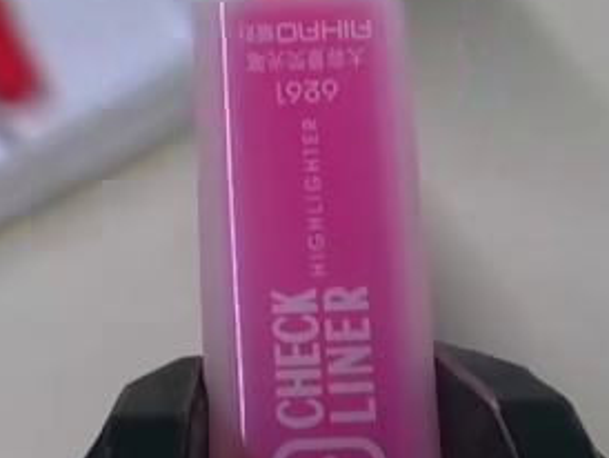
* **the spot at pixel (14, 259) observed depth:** 169 millimeters.
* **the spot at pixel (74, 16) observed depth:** 189 millimeters.
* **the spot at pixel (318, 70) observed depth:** 99 millimeters.
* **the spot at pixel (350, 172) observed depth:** 96 millimeters.
